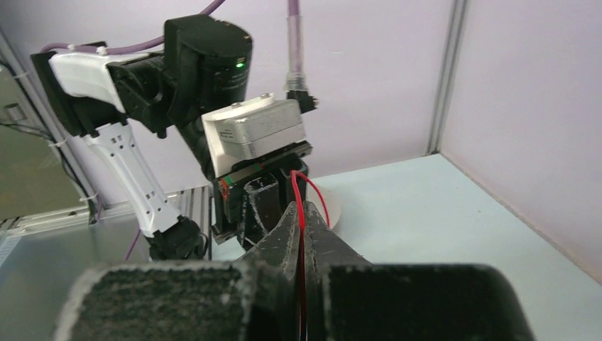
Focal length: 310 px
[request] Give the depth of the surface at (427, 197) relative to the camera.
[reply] Approximately 0.791 m.
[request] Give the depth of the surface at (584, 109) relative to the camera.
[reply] Approximately 0.551 m.
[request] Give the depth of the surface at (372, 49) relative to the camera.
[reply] Approximately 0.792 m.
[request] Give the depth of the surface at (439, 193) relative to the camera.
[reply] Approximately 0.802 m.
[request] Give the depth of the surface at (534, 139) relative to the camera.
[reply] Approximately 0.656 m.
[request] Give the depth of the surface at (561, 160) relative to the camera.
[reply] Approximately 0.608 m.
